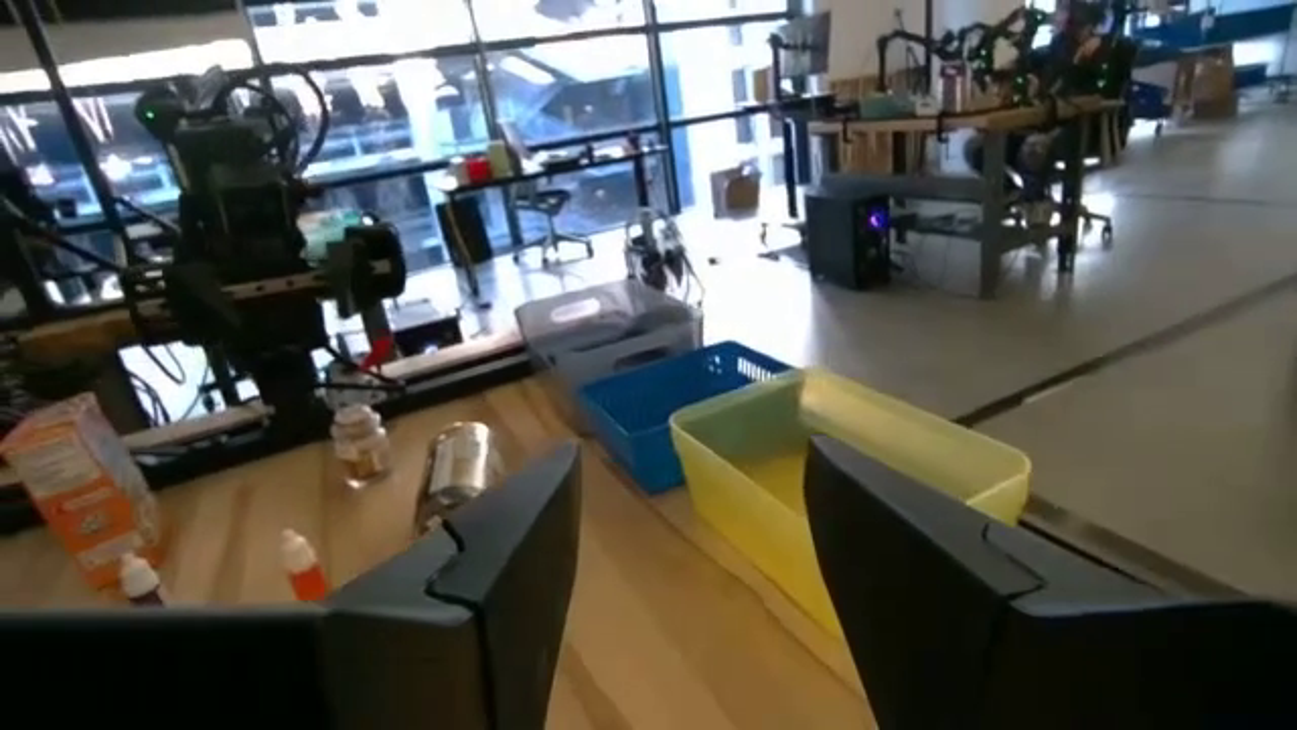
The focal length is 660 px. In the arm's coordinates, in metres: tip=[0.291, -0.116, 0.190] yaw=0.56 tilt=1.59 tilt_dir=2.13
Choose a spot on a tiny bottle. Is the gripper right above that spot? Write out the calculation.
Tiny bottle: at (304, 568)
Where the gripper would land: below the picture
Gap right in the picture ≈ -0.258 m
Gap up in the picture ≈ 0.251 m
Picture right, in the arm's axes = (cos(yaw), sin(yaw)) = (cos(0.56), sin(0.56)) = (0.847, 0.531)
Picture up, in the arm's axes = (-sin(yaw), cos(yaw)) = (-0.531, 0.847)
Move = gap right × picture right + gap up × picture up = -0.258 × (0.847, 0.531) + 0.251 × (-0.531, 0.847) = (-0.352, 0.076) m
Goal = tip + move = (0.291, -0.116) + (-0.352, 0.076) = (-0.061, -0.040) m
Distance to move = √((-0.352)² + 0.076²) = 0.360 m
Lined up (within 0.02 m)? 0.360 ≥ 0.02, so no
